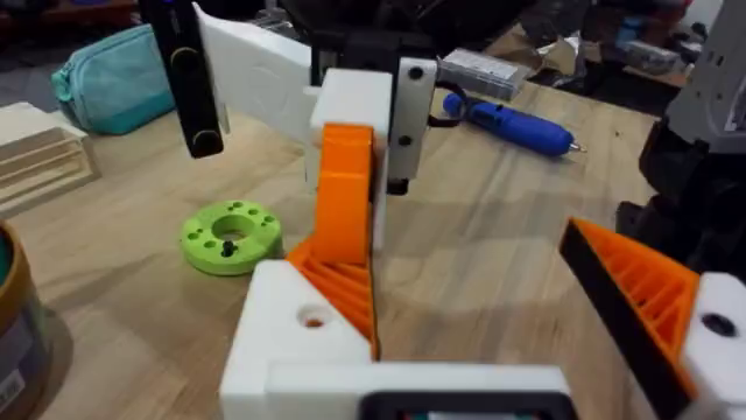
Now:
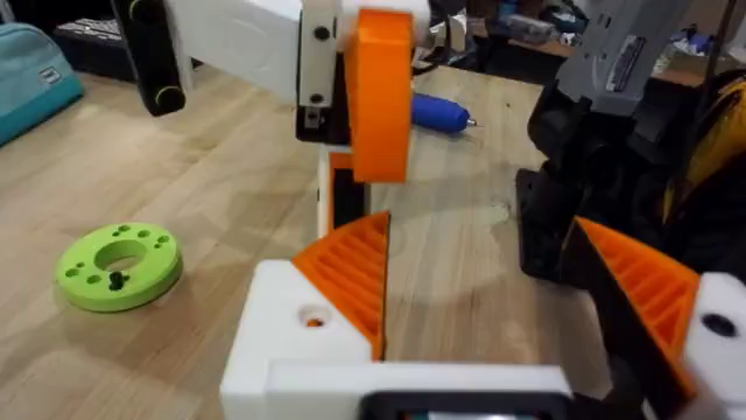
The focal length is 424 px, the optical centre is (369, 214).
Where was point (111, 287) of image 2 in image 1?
[222, 253]
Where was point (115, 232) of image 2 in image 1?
[230, 207]
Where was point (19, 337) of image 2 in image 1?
[146, 283]
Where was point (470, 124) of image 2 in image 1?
[573, 148]
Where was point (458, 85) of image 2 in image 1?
[564, 109]
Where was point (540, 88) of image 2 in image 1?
[653, 119]
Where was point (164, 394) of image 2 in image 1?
hidden
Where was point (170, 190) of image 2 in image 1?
[278, 177]
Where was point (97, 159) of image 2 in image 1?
hidden
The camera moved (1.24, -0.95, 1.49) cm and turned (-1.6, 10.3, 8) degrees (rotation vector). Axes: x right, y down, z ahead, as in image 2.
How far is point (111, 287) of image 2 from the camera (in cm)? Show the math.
Same point in image 1: (222, 253)
Lens distortion: small
Without the rotation = (222, 253) rotated by (1.6, -10.3, -8) degrees = (138, 271)
Shift in x = 138 - 111 = 27 px
Pixels from centre = 138 - 369 = -231 px
Depth = (focal length * move right - pixels from centre * move ahead) / shift = (424 * 1.24 - (-231) * 1.49) / 27 = (525.76 - (-344.19)) / 27 = 869.95 / 27 = 32.2 cm
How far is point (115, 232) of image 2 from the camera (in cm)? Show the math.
Same point in image 1: (230, 207)
Lens distortion: small
Without the rotation = (230, 207) rotated by (1.6, -10.3, -8) degrees = (139, 221)
Shift in x = 139 - 115 = 24 px
Pixels from centre = 139 - 369 = -230 px
Depth = (focal length * move right - pixels from centre * move ahead) / shift = (424 * 1.24 - (-230) * 1.49) / 24 = (525.76 - (-342.7)) / 24 = 868.46 / 24 = 36.2 cm
